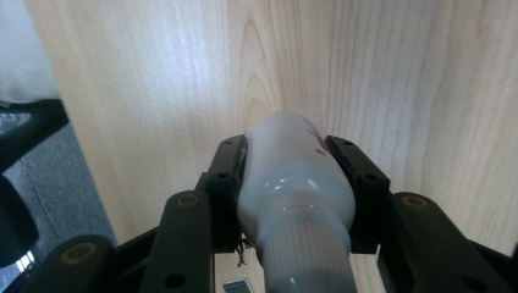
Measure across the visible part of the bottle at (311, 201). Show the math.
True size ~ 3.2 cm
Edge pixels: (238, 203), (353, 201)
Apparent size = sqrt((353 - 238)**2 + (203 - 201)**2) = 115 px
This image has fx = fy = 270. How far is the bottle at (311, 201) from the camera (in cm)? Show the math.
Depth = focal length * true size / apparent size = 270 * 3.2 / 115 = 7.5 cm
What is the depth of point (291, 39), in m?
0.153
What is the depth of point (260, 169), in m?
0.077
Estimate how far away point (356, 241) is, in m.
0.080
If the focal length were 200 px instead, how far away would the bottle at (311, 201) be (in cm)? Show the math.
Depth = focal length * true size / apparent size = 200 * 3.2 / 115 = 5.6 cm
